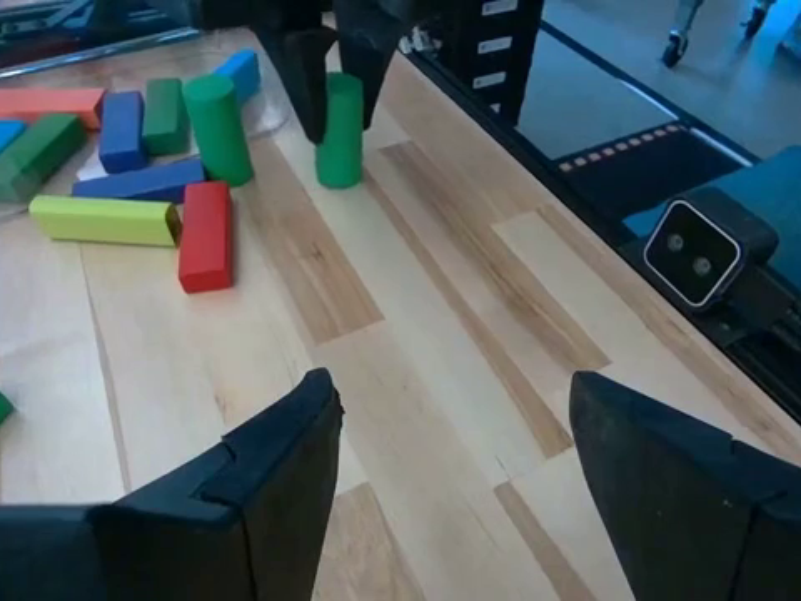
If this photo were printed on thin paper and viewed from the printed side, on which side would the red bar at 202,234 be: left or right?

left

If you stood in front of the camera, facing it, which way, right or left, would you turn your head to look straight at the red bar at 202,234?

right

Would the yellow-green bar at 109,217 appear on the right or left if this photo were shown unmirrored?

left

